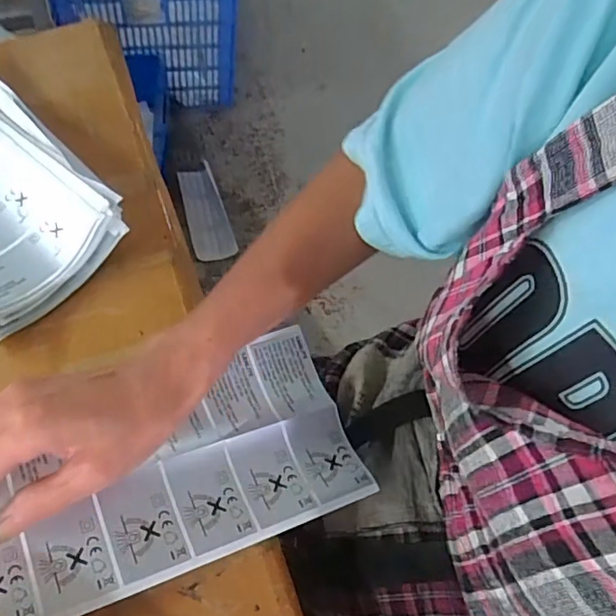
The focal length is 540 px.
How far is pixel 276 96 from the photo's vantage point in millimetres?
1799

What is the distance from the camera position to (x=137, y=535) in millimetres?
284

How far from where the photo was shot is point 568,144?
23.2cm

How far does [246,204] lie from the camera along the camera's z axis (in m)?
1.53

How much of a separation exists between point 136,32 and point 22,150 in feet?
4.07

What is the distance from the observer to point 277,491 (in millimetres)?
330

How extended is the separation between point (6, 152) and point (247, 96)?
57.76 inches

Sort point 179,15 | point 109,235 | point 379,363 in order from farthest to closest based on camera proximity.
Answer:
point 179,15 > point 379,363 > point 109,235

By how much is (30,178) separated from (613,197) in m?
0.36

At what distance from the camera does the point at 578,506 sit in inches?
8.74

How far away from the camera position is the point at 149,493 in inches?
11.76

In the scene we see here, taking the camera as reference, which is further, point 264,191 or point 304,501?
point 264,191

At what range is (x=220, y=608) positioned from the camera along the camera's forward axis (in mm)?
285

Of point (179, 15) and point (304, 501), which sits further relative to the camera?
point (179, 15)

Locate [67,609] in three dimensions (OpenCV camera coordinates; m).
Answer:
(-0.125, 0.156, 0.250)

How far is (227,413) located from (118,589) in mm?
127

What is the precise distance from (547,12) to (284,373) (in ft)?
0.77

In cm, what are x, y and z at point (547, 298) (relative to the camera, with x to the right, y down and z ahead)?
(9.3, -0.2, 24.1)

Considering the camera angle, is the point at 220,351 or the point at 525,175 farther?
the point at 220,351

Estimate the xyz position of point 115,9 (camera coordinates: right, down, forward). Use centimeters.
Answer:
(-50.1, -74.8, 141.4)

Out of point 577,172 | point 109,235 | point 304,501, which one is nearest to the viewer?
point 577,172

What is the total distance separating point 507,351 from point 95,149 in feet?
1.20

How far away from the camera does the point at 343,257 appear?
0.37m
